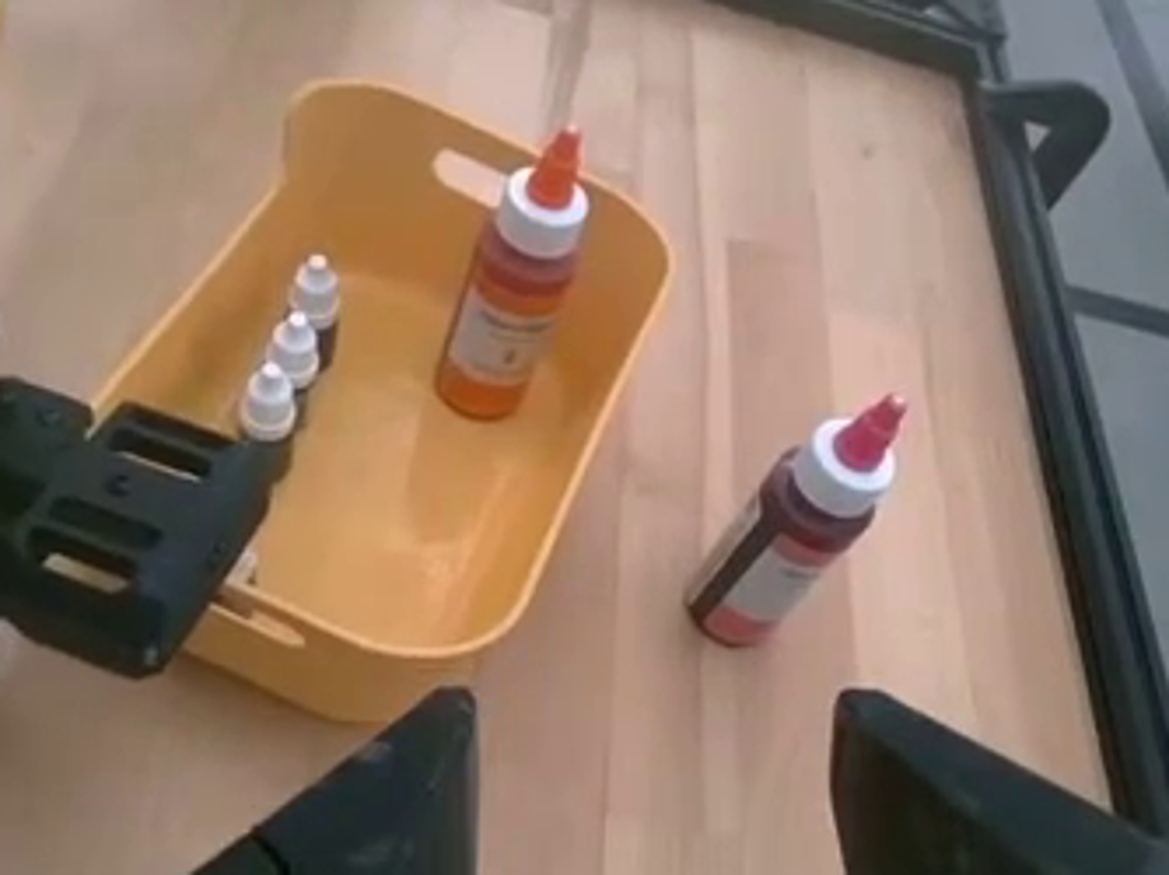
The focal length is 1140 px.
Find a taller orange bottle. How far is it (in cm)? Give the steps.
Location: (512, 278)
Edges: (475, 258), (568, 289)
Size in the image = √((568 - 475)² + (289 - 258)²) = 98 px
Actual size ≈ 3.2 cm
Distance = focal length × actual size / size in the image = 1140 × 3.2 / 98 = 37.2 cm
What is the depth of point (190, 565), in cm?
21.4
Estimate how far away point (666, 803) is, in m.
0.372
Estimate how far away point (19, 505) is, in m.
0.219
